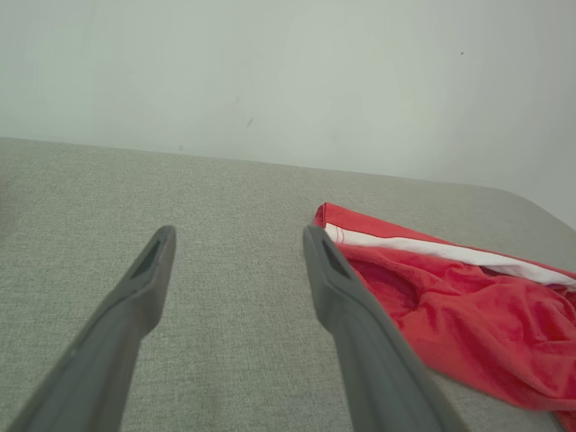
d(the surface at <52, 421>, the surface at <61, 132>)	55.9 cm
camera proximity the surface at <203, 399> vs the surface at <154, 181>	the surface at <203, 399>
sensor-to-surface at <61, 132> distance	46.7 cm
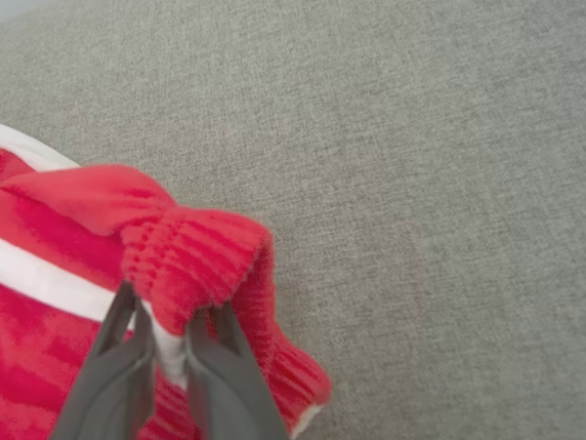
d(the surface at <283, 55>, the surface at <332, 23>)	2.2 cm
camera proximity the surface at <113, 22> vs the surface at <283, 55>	the surface at <283, 55>
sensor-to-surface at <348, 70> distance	17.9 cm
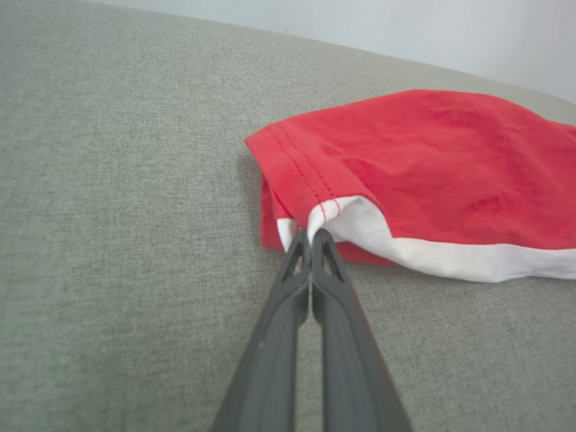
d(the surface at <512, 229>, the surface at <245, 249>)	13.6 cm
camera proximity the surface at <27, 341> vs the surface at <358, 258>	the surface at <27, 341>
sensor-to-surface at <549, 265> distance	15.0 cm
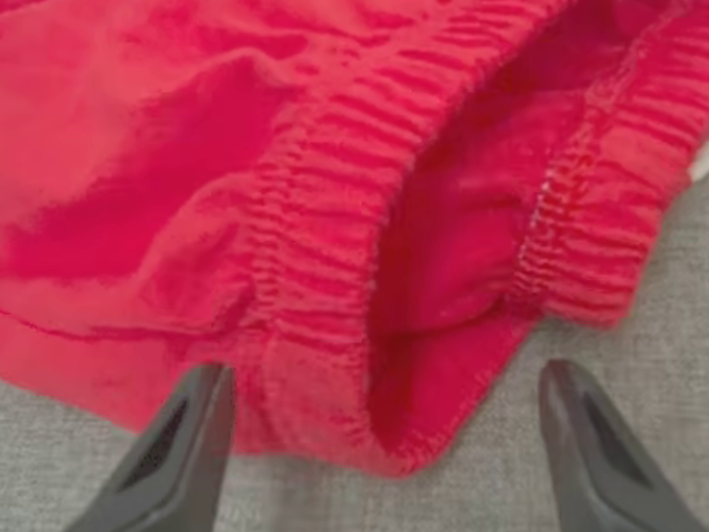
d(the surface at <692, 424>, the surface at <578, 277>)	3.1 cm
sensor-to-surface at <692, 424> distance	11.3 cm
